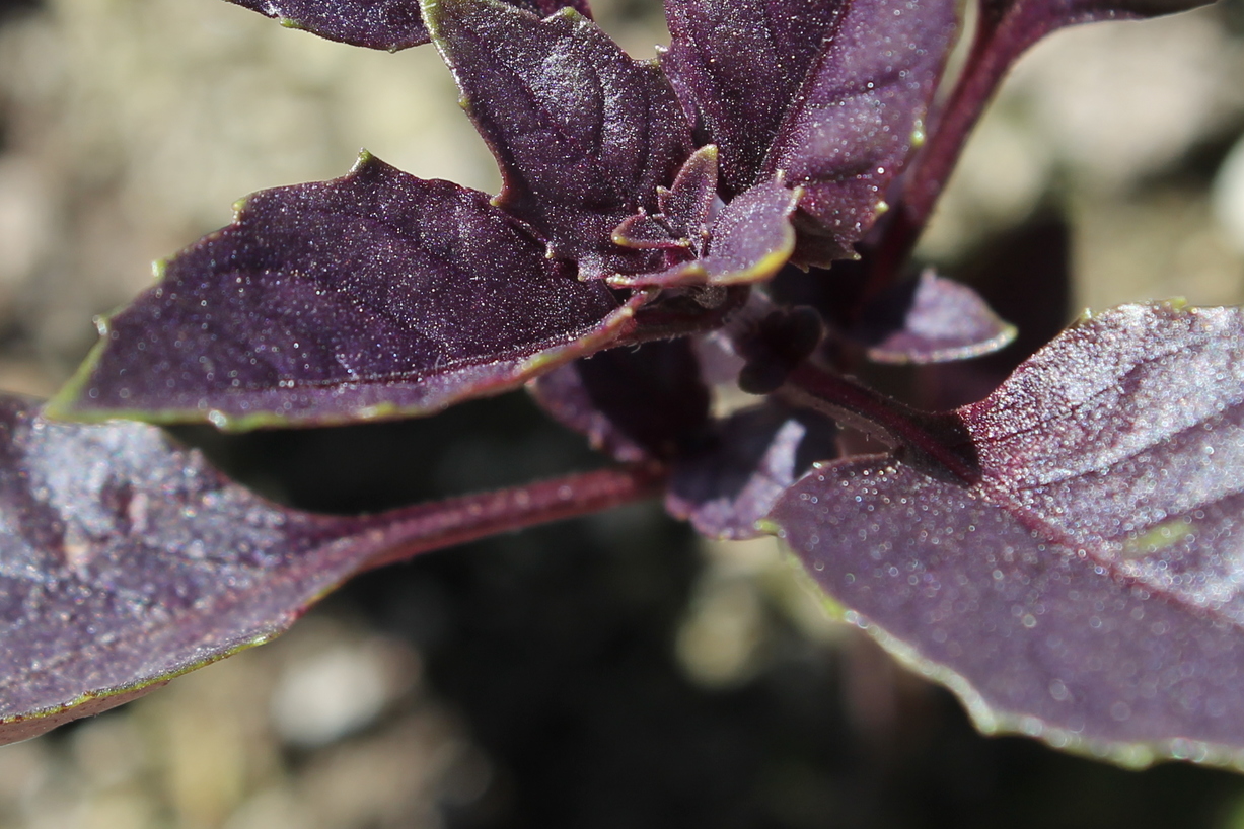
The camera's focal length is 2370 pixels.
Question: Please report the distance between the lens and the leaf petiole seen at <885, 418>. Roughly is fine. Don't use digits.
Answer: ten centimetres

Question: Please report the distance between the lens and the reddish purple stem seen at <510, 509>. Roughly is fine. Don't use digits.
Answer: eleven centimetres

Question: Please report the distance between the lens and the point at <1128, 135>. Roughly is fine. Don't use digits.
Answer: nineteen centimetres

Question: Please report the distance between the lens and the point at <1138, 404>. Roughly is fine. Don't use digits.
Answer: nine centimetres

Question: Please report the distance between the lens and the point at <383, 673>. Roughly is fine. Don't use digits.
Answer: nineteen centimetres

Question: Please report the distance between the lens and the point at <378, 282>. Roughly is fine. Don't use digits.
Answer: nine centimetres

